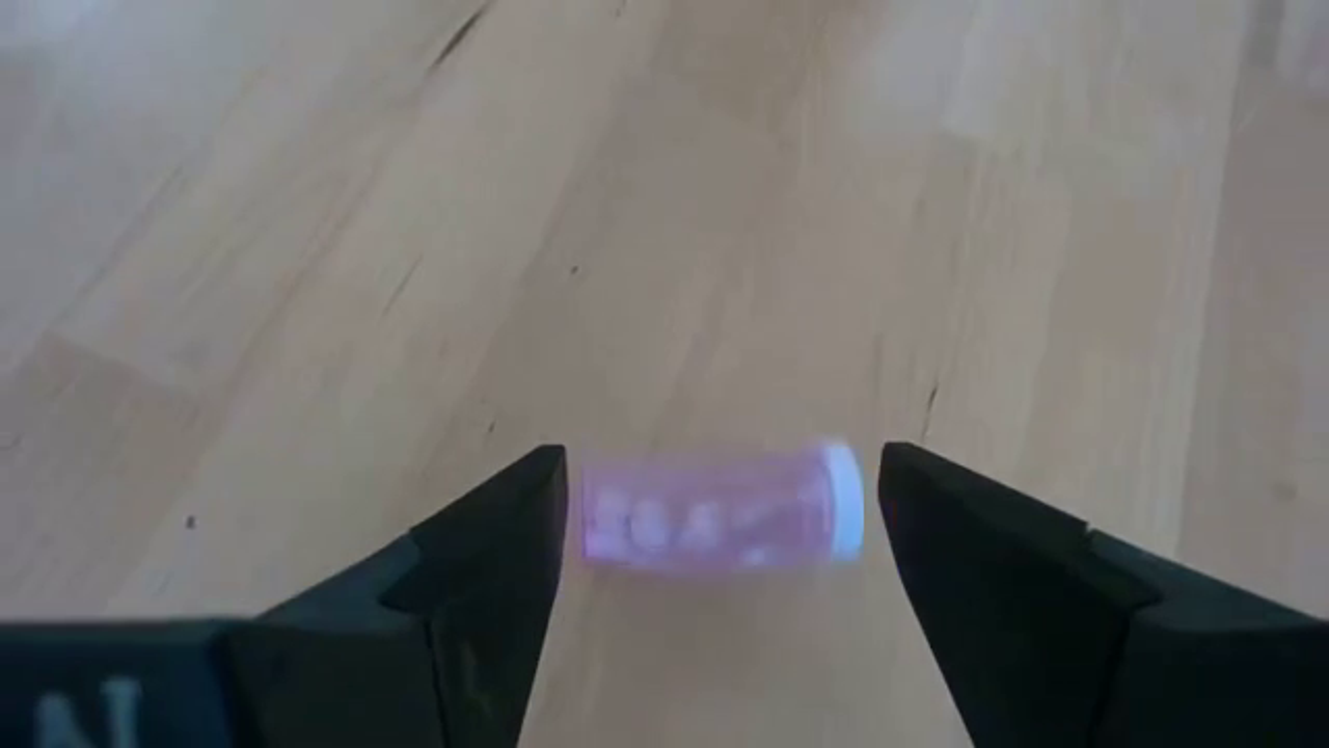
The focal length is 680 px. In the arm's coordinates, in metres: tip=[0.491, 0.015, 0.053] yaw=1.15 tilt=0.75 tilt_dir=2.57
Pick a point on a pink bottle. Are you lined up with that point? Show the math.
Pink bottle: at (758, 512)
Going straight down, the gripper lands at: (672, 535)
Offset right in the picture ≈ 0.021 m
Offset up in the picture ≈ 0.005 m
Picture right, in the arm's axes = (cos(yaw), sin(yaw)) = (cos(1.15), sin(1.15)) = (0.408, 0.913)
Picture up, in the arm's axes = (-sin(yaw), cos(yaw)) = (-0.913, 0.408)
Move = offset right × picture right + offset up × picture up = 0.021 × (0.408, 0.913) + 0.005 × (-0.913, 0.408) = (0.004, 0.021) m
New position = tip + move = (0.491, 0.015) + (0.004, 0.021) = (0.495, 0.036) m
Distance to move = √(0.004² + 0.021²) = 0.021 m
Lined up (within 0.02 m)? 0.021 ≥ 0.02, so no
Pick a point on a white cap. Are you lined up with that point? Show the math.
White cap: at (837, 453)
Going straight down, the gripper lands at: (672, 535)
Offset right in the picture ≈ 0.043 m
Offset up in the picture ≈ 0.021 m
Picture right, in the arm's axes = (cos(yaw), sin(yaw)) = (cos(1.15), sin(1.15)) = (0.408, 0.913)
Picture up, in the arm's axes = (-sin(yaw), cos(yaw)) = (-0.913, 0.408)
Move = offset right × picture right + offset up × picture up = 0.043 × (0.408, 0.913) + 0.021 × (-0.913, 0.408) = (-0.002, 0.048) m
New position = tip + move = (0.491, 0.015) + (-0.002, 0.048) = (0.489, 0.063) m
Distance to move = √((-0.002)² + 0.048²) = 0.048 m
Lined up (within 0.02 m)? 0.048 ≥ 0.02, so no
